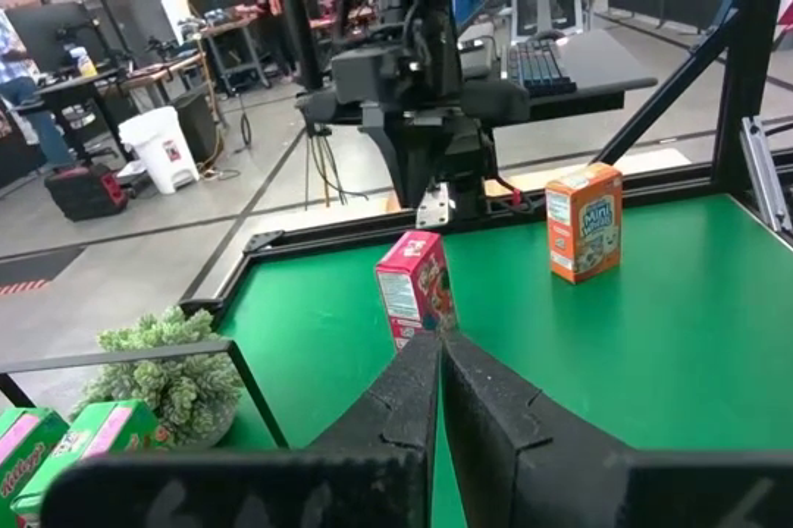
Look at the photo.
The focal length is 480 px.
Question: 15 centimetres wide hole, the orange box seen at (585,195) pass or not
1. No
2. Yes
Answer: 2

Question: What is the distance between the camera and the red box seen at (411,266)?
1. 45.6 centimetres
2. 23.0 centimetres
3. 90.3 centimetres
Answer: 1

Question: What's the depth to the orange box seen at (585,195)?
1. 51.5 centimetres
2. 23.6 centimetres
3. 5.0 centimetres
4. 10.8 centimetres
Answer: 1

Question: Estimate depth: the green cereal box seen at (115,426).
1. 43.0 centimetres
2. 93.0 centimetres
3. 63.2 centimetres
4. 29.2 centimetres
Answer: 4

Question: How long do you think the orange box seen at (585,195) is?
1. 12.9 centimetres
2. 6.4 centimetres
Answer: 1

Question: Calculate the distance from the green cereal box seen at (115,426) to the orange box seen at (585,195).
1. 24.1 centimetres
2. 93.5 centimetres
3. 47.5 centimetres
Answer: 3

